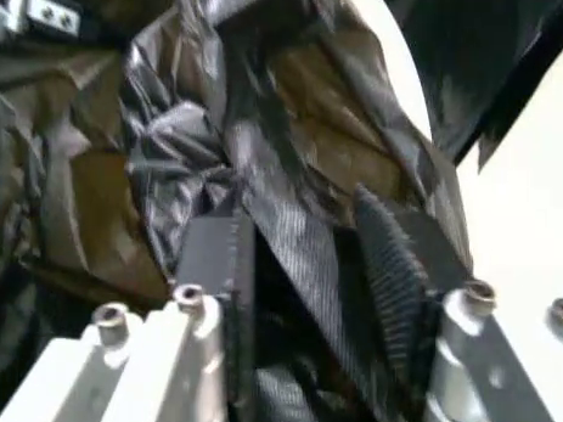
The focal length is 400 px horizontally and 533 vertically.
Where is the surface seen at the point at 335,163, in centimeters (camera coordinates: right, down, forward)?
(1.6, -1.1, 12.6)

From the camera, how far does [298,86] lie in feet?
0.43

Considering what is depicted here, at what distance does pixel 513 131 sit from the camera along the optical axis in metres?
0.30

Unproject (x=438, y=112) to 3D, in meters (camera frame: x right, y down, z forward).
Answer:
(0.134, -0.064, 0.349)

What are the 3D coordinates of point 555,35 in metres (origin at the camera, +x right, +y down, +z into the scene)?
(0.179, -0.086, 0.269)

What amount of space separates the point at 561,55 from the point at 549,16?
0.02 m

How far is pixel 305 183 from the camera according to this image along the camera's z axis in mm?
124

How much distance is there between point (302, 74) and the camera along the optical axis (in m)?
0.13

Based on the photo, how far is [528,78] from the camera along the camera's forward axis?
0.932ft

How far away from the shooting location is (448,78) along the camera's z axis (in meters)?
0.34

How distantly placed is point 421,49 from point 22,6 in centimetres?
32.5

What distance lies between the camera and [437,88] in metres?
0.35

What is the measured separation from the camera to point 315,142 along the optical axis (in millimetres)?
128

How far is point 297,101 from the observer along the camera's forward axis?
0.13 meters
